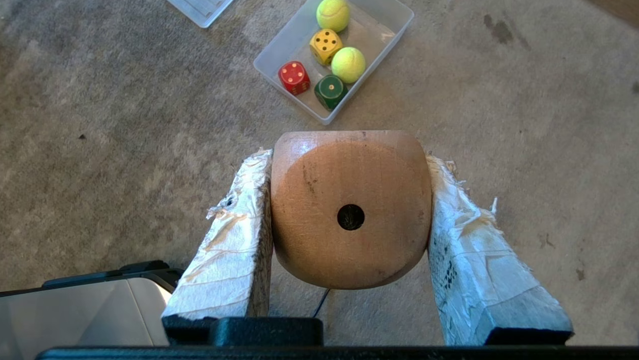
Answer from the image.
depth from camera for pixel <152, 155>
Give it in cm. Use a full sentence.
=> Measured from the camera, pixel <152, 155> is 65.0 centimeters away.
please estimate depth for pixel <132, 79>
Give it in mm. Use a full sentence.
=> Pixel <132, 79> lies at roughly 673 millimeters from the camera.
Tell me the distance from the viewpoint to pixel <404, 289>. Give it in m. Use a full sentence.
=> The estimated depth of pixel <404, 289> from the camera is 0.594 meters.
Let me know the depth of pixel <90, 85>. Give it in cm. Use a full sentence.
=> The estimated depth of pixel <90, 85> from the camera is 67.6 centimeters.
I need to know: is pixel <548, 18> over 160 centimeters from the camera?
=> No
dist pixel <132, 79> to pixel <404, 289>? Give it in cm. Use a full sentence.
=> Pixel <132, 79> and pixel <404, 289> sit about 68.7 centimeters from each other.
